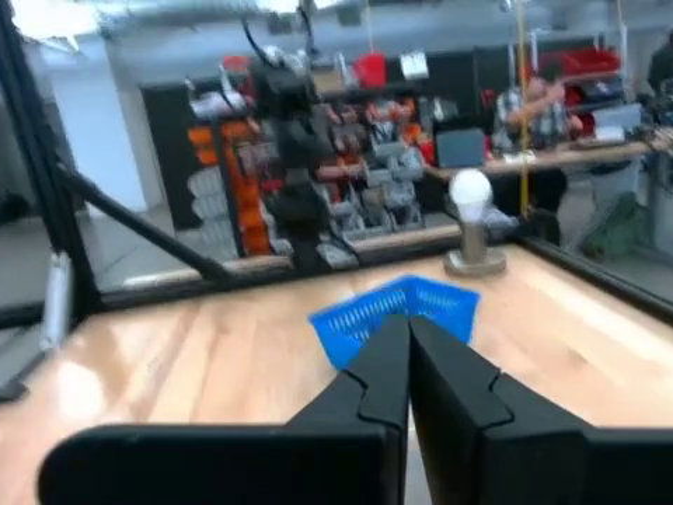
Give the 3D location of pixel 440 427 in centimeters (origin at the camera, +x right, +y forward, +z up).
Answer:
(1.7, 7.3, -2.8)

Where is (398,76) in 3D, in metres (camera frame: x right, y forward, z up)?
(0.517, 3.716, 1.447)

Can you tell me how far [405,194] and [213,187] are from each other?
1099mm

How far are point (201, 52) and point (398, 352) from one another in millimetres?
4797

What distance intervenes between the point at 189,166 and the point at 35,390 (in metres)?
3.543

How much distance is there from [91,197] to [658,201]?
285.9 centimetres

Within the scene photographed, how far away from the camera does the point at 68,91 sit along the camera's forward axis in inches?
172.97

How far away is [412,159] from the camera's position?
2.201m

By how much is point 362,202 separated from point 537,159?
2.931 feet

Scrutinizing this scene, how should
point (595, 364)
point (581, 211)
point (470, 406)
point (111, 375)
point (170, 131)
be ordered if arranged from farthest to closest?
point (170, 131) → point (581, 211) → point (111, 375) → point (595, 364) → point (470, 406)

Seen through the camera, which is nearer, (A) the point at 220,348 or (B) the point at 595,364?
(B) the point at 595,364

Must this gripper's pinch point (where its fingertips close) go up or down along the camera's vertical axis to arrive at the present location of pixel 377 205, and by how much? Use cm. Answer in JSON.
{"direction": "up", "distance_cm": 25.5}

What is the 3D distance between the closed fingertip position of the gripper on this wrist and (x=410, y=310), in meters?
0.434

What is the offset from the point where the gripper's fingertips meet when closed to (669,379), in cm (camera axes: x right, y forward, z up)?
(26.8, 26.1, -8.9)

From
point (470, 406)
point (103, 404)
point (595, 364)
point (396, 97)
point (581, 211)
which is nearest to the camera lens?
point (470, 406)

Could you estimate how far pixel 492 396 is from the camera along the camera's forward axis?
0.064 m

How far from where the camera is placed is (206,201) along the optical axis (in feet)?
8.698

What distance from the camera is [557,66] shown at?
3.471 meters

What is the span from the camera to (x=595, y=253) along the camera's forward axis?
2.651m

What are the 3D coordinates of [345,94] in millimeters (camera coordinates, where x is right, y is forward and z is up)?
(47, 2202, 763)

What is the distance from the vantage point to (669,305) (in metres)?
0.466

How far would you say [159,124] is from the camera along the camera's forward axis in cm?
389.4

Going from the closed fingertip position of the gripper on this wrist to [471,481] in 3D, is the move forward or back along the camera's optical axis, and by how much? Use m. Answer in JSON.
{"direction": "back", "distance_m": 0.048}

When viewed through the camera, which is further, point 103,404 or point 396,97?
point 396,97

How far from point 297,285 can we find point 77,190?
35.9 cm

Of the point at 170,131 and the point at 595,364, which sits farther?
the point at 170,131

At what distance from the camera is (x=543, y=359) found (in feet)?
1.402
